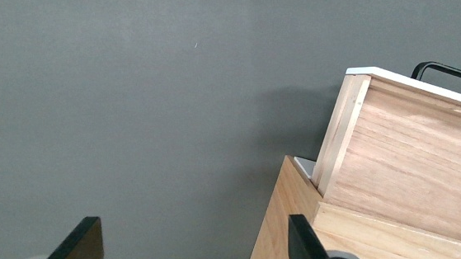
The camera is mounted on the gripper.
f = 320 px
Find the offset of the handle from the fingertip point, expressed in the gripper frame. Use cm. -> 27.6 centimetres to the right, 10.1 centimetres up, 25.9 centimetres forward.
